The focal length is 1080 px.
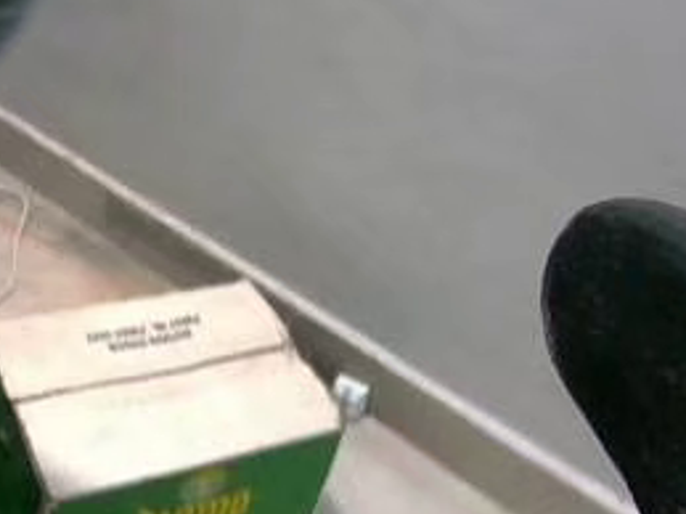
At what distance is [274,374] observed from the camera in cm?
99.1

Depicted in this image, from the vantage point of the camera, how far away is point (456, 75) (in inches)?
38.38

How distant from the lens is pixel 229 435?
925 mm

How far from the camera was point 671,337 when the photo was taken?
89 millimetres

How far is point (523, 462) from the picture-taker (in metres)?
1.12

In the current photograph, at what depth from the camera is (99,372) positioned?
934mm

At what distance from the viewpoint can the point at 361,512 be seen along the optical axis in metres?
1.12

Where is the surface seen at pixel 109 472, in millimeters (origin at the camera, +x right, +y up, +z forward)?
(-186, -173, 862)

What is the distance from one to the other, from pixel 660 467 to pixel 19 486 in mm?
859

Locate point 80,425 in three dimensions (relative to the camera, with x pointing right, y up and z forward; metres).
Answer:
(-0.217, -0.140, 0.887)

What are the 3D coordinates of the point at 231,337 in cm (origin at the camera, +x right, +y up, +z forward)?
(-10.4, -7.5, 101.0)

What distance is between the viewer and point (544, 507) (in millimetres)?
1136

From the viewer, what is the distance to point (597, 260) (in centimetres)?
10.1
